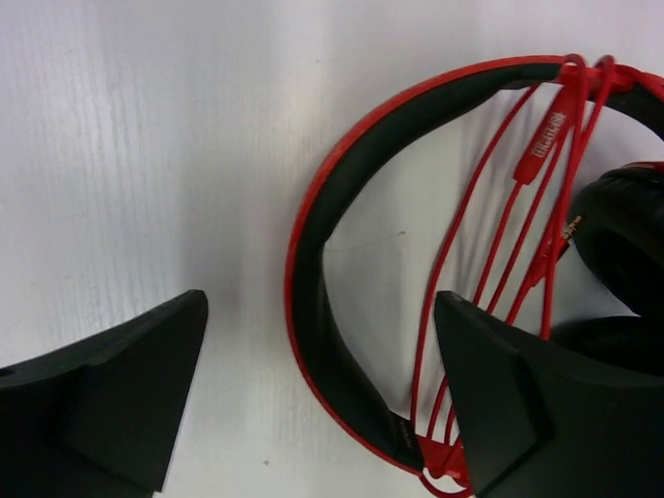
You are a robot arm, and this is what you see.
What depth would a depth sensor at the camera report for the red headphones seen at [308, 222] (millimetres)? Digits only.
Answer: 135
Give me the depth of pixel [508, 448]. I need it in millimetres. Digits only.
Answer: 85
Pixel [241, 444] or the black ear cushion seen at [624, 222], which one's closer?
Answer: black ear cushion seen at [624, 222]
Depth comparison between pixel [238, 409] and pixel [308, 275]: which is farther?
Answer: pixel [238, 409]
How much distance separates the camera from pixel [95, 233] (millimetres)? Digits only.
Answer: 160
